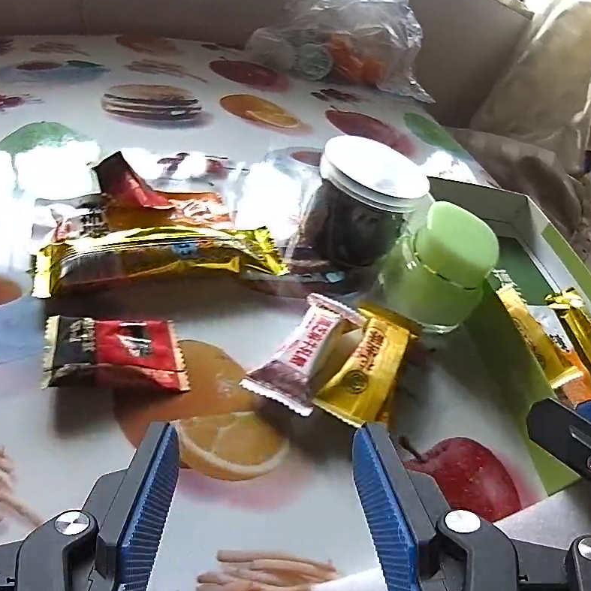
With the gripper at the image centre, which of its sides is less likely to bump the red-black snack pack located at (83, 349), left or right? Return JSON.
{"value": "right"}
Because of the red-black snack pack, which side of the frame is the risky lane, left or right? Return JSON.
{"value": "left"}
